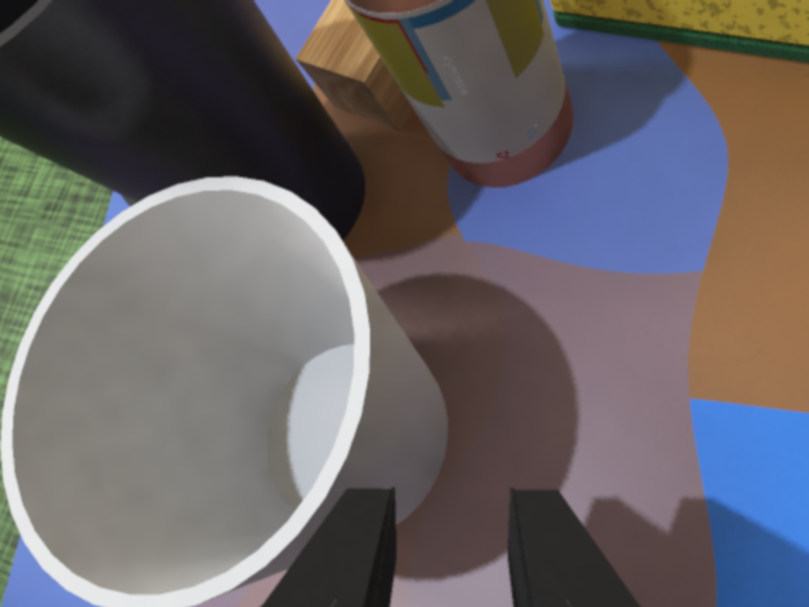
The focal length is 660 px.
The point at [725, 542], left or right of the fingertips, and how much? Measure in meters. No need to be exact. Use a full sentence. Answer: The horizontal offset in the image from the tool tip to the point at [725, 542] is 0.07m right.
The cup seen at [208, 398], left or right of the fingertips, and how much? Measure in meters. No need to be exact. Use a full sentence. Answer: The horizontal offset in the image from the tool tip to the cup seen at [208, 398] is 0.07m left.
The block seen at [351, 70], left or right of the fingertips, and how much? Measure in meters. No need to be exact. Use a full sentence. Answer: The horizontal offset in the image from the tool tip to the block seen at [351, 70] is 0.03m left.
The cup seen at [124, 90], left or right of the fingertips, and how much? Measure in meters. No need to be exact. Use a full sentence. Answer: The horizontal offset in the image from the tool tip to the cup seen at [124, 90] is 0.07m left.
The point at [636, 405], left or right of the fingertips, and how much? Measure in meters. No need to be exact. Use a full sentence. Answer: The horizontal offset in the image from the tool tip to the point at [636, 405] is 0.05m right.
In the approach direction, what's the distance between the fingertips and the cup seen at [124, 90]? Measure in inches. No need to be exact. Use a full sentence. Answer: The forward distance from the fingertips along the tool axis to the cup seen at [124, 90] is 2in.
